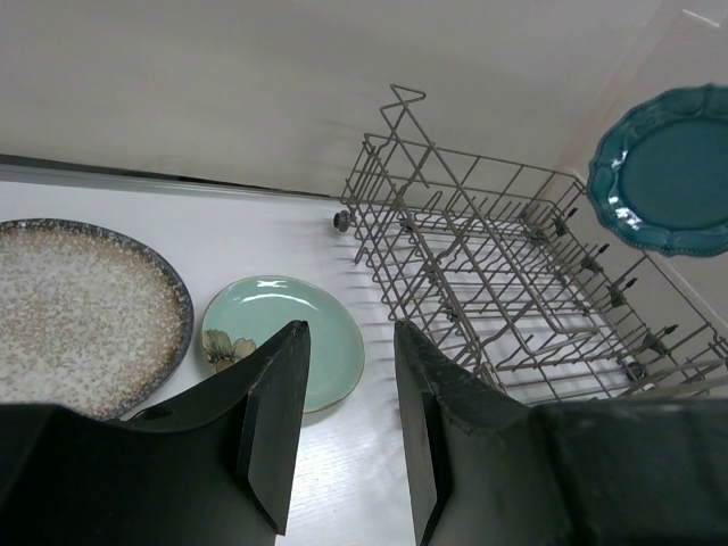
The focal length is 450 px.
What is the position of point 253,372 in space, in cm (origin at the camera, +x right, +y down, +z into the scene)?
(-2.5, 2.0, 9.6)

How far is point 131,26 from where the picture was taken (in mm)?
522

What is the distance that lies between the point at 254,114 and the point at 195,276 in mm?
264

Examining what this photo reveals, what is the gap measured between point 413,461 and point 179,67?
62.4cm

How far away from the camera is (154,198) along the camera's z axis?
62.9cm

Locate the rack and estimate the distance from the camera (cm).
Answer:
(501,274), 82.6 cm

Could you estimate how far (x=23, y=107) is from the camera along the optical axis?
0.545 m

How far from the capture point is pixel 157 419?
67 mm

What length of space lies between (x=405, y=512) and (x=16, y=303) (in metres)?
0.453

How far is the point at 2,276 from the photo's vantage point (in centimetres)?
45.9

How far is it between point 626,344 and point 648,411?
2.974 ft

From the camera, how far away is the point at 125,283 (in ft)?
1.680

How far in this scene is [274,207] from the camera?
71.6 cm

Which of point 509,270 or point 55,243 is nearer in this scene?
point 55,243

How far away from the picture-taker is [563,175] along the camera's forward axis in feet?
3.249

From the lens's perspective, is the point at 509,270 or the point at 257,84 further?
the point at 509,270

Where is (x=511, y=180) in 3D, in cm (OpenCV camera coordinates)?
(31.4, -21.6, 97.0)

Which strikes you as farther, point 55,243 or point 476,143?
point 476,143
